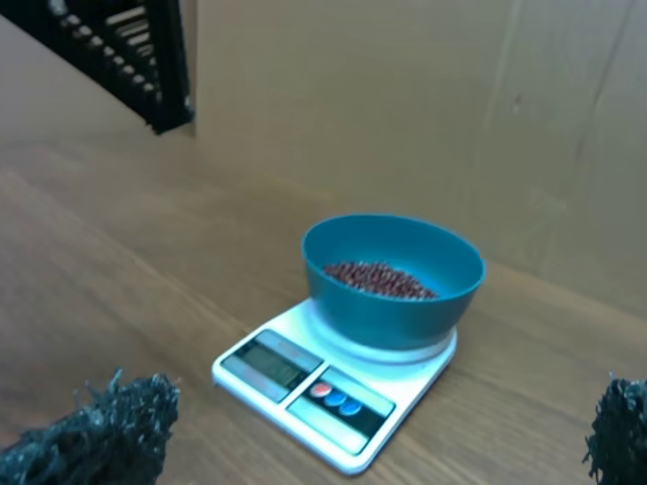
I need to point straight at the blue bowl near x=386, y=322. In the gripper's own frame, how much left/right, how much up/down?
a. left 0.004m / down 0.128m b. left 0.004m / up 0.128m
a.
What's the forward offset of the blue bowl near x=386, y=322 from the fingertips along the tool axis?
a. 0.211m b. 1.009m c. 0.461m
a.
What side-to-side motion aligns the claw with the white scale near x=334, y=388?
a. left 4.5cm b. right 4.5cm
a.
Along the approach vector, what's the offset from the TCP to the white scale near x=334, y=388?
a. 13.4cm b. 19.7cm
b.
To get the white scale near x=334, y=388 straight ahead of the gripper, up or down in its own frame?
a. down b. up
a.
